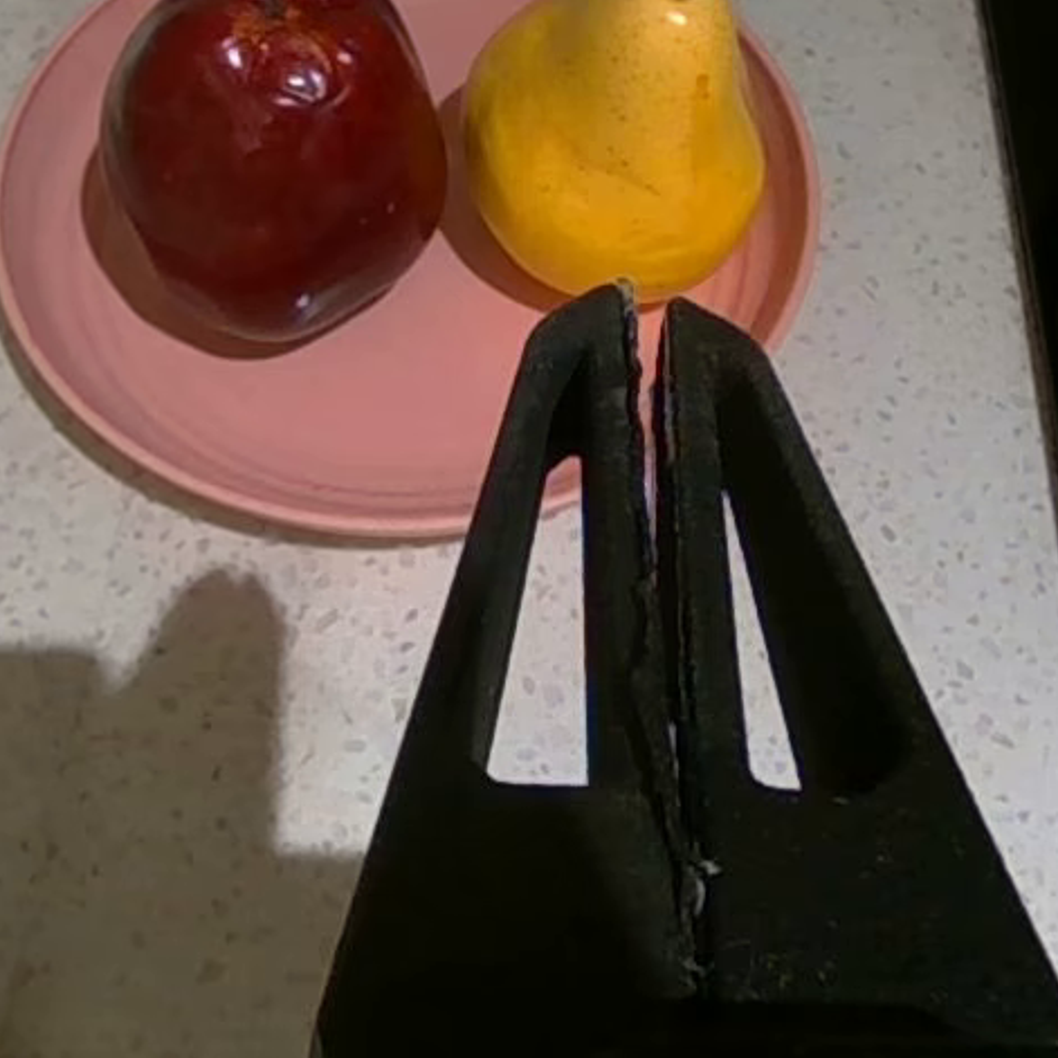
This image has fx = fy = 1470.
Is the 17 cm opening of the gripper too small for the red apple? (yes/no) No
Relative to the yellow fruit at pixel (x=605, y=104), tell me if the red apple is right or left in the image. Left
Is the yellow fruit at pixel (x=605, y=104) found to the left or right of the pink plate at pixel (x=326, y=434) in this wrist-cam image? Right
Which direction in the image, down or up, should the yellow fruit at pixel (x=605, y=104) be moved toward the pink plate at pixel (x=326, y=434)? Down
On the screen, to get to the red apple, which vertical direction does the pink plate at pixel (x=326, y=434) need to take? Up
